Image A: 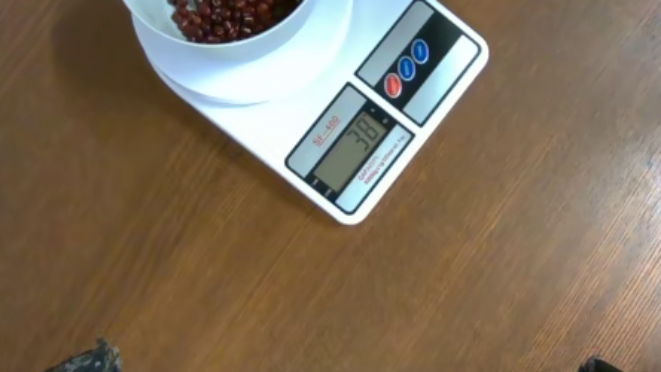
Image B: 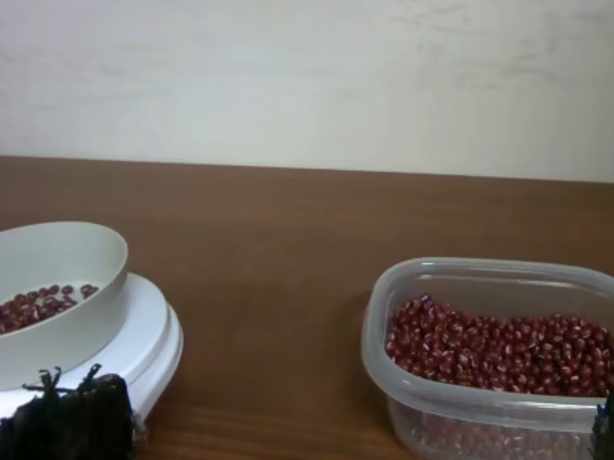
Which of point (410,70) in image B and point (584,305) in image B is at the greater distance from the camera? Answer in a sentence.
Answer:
Point (410,70) in image B is farther.
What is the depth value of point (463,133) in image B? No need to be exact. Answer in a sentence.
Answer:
Point (463,133) in image B sits about 579 mm away.
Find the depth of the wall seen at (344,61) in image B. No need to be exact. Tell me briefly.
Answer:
Looks like 571 mm.
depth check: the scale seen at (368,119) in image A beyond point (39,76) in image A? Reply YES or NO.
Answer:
NO
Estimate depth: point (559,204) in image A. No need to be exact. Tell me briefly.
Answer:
313 mm or so.
